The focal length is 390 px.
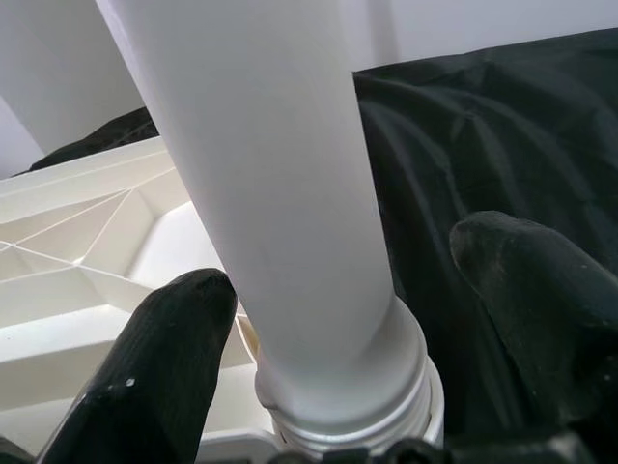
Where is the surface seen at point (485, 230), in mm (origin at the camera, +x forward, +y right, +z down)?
(89, 40, 1)

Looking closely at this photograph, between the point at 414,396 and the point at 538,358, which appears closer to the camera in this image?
the point at 538,358

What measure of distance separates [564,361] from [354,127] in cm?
5.2

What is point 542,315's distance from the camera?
0.220 feet

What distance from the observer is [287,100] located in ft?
0.20

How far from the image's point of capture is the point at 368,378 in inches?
3.71

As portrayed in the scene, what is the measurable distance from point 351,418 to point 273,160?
65 mm

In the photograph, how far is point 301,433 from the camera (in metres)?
0.10

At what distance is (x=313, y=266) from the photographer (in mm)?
76

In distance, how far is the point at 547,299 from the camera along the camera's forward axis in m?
0.07

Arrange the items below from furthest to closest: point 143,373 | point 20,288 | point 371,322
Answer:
1. point 20,288
2. point 371,322
3. point 143,373

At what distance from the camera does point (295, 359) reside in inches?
3.59

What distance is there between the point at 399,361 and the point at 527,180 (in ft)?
0.91

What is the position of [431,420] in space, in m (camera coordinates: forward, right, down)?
(0.111, 0.035, 0.055)

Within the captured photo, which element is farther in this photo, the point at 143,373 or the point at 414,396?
the point at 414,396

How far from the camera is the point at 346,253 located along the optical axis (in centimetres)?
7.9

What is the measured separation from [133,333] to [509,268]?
0.07 m

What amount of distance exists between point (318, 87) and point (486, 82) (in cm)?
49.1

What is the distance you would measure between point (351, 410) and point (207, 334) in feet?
0.13

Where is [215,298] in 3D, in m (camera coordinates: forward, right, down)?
(0.088, -0.021, 0.016)

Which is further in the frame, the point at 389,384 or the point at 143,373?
the point at 389,384

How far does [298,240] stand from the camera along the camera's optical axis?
0.07 metres

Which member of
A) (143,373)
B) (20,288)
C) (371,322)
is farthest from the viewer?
(20,288)
